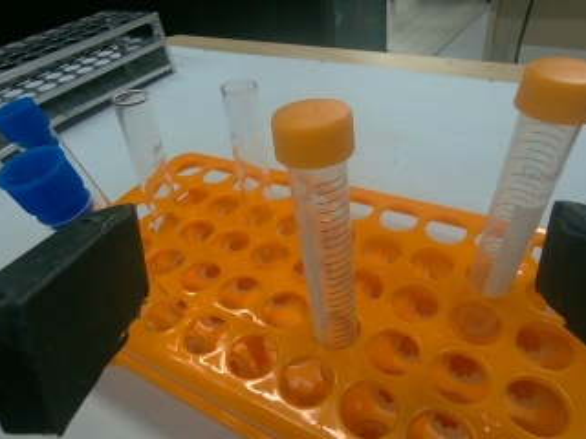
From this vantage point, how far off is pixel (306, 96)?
Depth: 42.3 centimetres.
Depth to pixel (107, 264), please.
Around 7.2 centimetres.
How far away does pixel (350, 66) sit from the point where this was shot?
Pixel (350, 66) sits about 46.8 centimetres away.
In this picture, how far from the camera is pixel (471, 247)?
16.8 centimetres, roughly.
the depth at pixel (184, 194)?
The depth is 23.2 centimetres.
